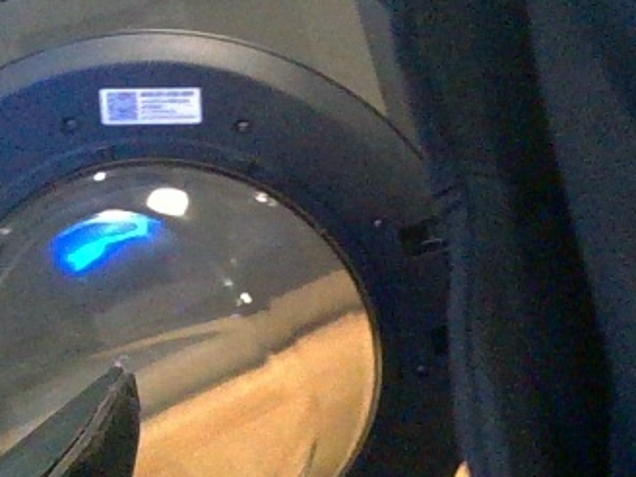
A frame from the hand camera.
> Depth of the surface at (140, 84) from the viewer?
Around 52.4cm.
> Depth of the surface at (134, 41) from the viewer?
Around 52.1cm.
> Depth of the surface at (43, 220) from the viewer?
Around 55.4cm.
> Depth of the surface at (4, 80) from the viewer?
Around 52.2cm.
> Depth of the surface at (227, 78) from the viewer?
Around 52.3cm.
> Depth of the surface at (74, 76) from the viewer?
Around 51.9cm.
